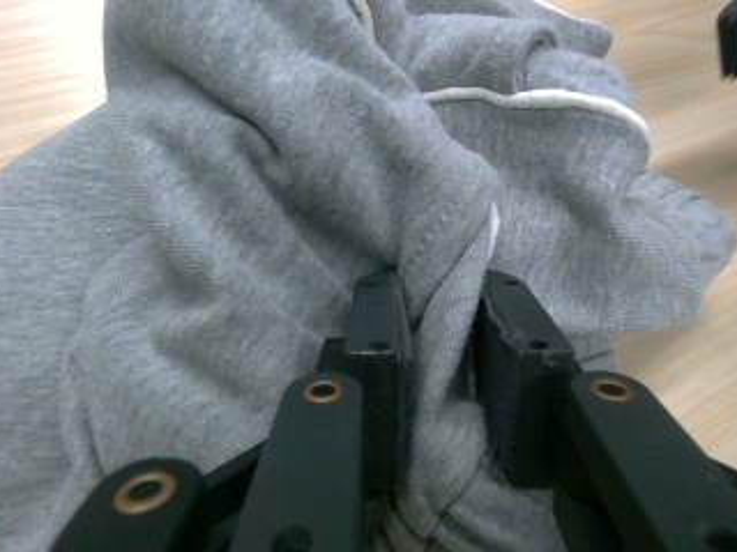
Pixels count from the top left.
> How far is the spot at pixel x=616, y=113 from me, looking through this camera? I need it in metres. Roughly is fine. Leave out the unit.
0.12
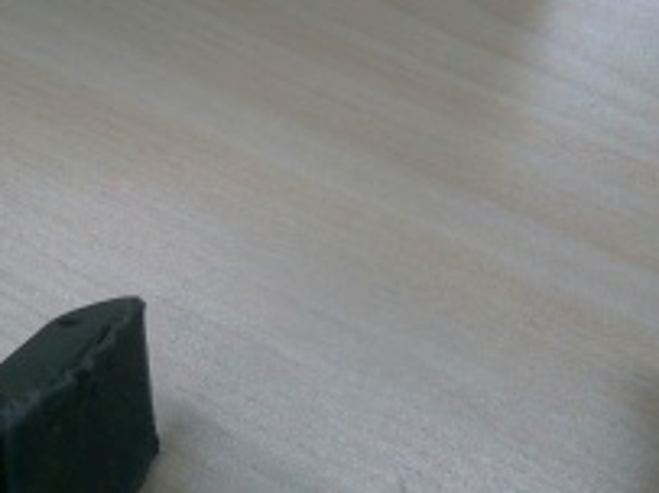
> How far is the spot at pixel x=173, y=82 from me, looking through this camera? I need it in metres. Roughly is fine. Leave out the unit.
0.15
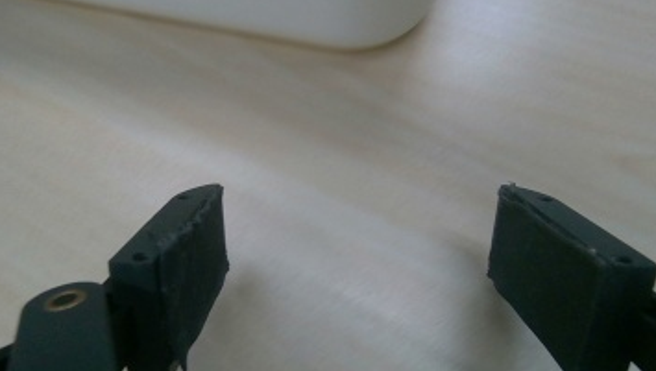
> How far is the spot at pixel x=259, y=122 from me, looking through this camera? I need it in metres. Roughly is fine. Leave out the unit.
0.15
